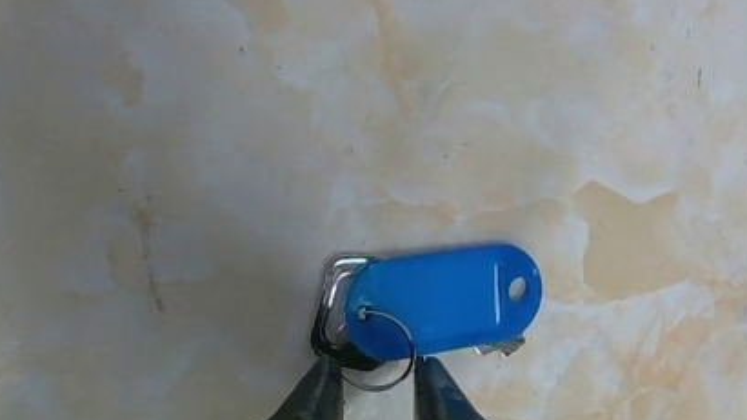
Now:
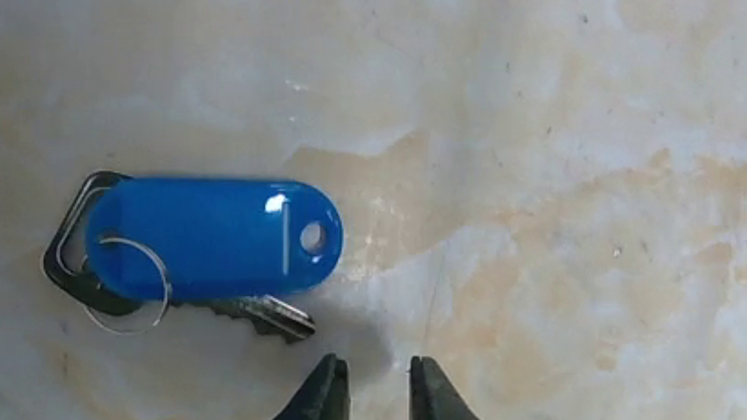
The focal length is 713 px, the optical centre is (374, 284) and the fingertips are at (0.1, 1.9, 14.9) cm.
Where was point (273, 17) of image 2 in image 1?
[604, 73]
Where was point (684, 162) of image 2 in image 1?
out of view
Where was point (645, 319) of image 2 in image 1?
out of view
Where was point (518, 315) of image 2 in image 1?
[701, 370]
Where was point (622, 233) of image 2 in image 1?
out of view
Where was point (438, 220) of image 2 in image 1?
[667, 270]
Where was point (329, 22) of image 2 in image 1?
[639, 89]
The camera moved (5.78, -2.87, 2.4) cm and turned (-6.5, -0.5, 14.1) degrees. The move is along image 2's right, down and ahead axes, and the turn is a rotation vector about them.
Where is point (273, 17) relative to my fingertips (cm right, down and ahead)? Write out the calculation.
Same point in image 1: (604, 73)
Lens distortion: small
Corrected for the turn = (604, 73) rotated by (6.5, 0.5, -14.1) degrees = (550, -72)
Parallax in x = 550 - 273 = 277 px
Pixels from centre = 550 - 374 = 176 px
Depth = (focal length * move right - pixels from centre * move ahead) / parallax = (713 * 5.78 - 176 * 2.4) / 277 = (4121.14 - 422.4) / 277 = 3698.74 / 277 = 13.4 cm
Right of the camera = (x - centre x) * depth / focal length = (273 - 374) * 13.4 / 713 = -1.9 cm
Down from the camera = (y - centre y) * depth / focal length = (17 - 284) * 13.4 / 713 = -5.0 cm
Offset = (right, down, depth) - fingertips = (-1.9, -5.0, 13.4) - (0.1, 1.9, 14.9) = (-2.0, -6.9, -1.5) cm
Between the fingers? no
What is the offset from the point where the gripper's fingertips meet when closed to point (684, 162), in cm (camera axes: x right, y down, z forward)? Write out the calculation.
Same point in image 1: out of view, so can't triangulate
Estimated depth: about 18.3 cm
Right of the camera = (x - centre x) * depth / focal length = (684 - 374) * 18.3 / 713 = 8.0 cm
Down from the camera = (y - centre y) * depth / focal length = (162 - 284) * 18.3 / 713 = -3.1 cm
Offset = (right, down, depth) - fingertips = (8.0, -3.1, 18.3) - (0.1, 1.9, 14.9) = (7.9, -5.0, 3.4) cm
Between the fingers? no
